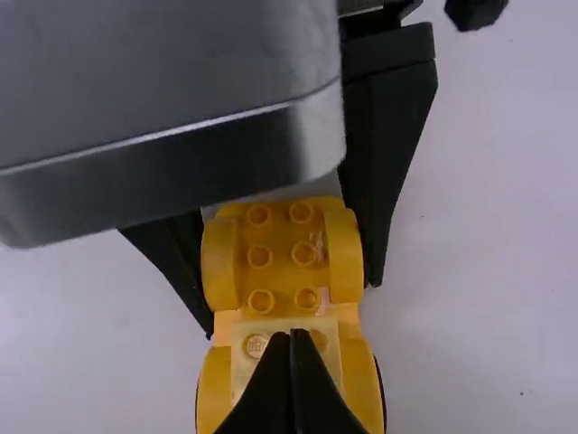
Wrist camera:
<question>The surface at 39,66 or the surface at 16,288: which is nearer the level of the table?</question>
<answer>surface at 16,288</answer>
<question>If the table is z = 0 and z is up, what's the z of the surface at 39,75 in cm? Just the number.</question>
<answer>12.2</answer>
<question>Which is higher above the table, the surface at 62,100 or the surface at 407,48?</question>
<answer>surface at 62,100</answer>
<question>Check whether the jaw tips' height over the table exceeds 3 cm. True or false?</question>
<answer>True.</answer>
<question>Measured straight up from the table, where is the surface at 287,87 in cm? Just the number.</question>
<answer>11.7</answer>
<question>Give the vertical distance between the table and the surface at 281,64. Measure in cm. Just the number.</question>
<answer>11.9</answer>
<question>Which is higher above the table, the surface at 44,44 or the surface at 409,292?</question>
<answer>surface at 44,44</answer>
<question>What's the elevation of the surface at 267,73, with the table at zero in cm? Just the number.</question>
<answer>11.9</answer>
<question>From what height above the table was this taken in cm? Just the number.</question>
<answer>14.6</answer>
